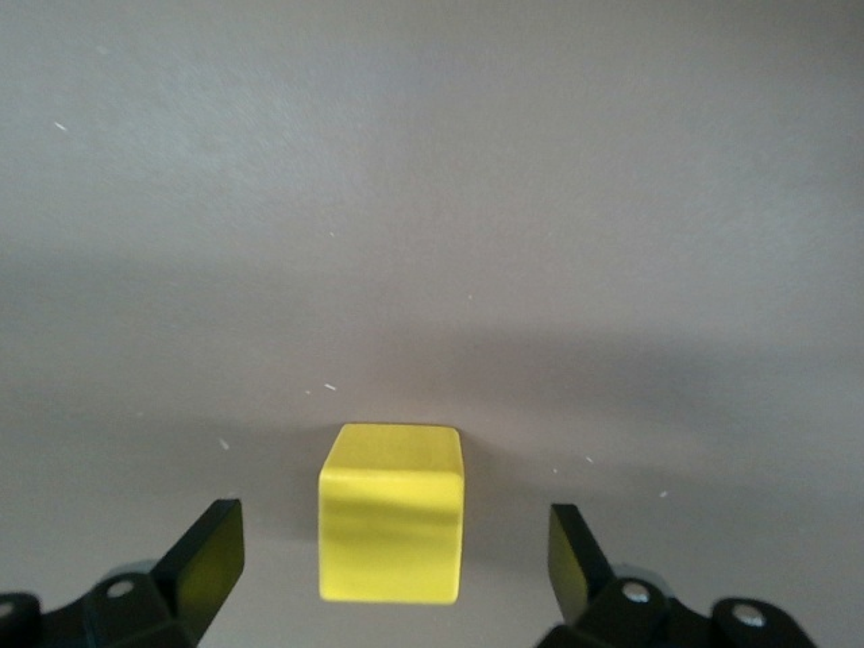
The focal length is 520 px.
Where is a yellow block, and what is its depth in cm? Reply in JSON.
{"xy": [390, 513], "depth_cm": 17.7}
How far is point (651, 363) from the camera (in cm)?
21.7
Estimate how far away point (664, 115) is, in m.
0.202
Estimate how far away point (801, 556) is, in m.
0.230
